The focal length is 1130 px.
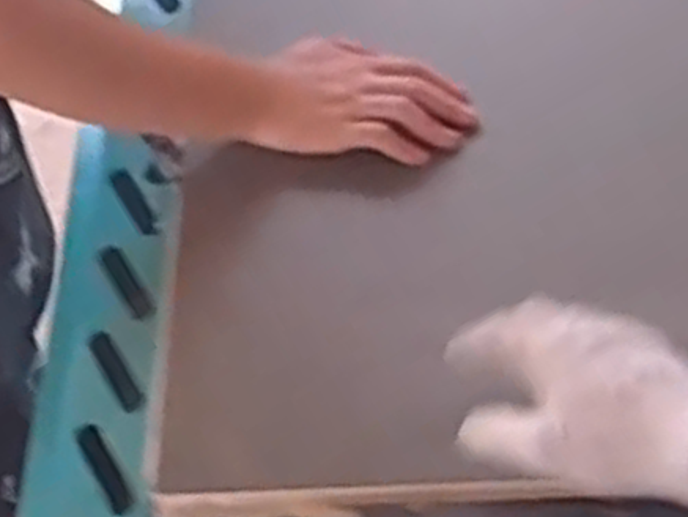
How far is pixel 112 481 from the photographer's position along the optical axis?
747 millimetres

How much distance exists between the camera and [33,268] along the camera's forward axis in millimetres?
1252

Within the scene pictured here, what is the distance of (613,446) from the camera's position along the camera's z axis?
563mm

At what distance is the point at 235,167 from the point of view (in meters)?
0.876

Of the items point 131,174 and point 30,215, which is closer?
point 131,174

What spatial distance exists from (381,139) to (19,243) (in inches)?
21.48

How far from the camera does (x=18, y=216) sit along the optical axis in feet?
4.079

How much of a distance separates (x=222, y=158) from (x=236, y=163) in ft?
0.039

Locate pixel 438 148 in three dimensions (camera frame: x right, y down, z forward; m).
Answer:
(0.070, -0.081, 0.859)

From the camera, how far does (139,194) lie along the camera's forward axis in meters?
0.894

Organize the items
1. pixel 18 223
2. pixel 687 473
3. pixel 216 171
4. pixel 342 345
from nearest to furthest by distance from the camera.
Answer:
pixel 687 473
pixel 342 345
pixel 216 171
pixel 18 223

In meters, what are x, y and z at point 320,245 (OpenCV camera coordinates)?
(-0.018, -0.009, 0.842)

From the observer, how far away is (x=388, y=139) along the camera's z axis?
85.5 centimetres

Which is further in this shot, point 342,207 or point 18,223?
point 18,223

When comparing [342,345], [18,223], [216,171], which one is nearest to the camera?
[342,345]

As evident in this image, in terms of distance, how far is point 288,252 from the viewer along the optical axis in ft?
2.752

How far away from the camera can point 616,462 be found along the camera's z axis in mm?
564

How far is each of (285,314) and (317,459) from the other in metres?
0.122

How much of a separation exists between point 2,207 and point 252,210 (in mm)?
450

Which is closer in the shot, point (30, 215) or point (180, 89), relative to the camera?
point (180, 89)

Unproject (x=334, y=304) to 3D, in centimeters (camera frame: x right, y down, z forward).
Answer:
(-0.7, 3.4, 81.6)

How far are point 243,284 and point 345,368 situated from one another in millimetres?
106

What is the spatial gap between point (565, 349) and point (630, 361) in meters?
0.035
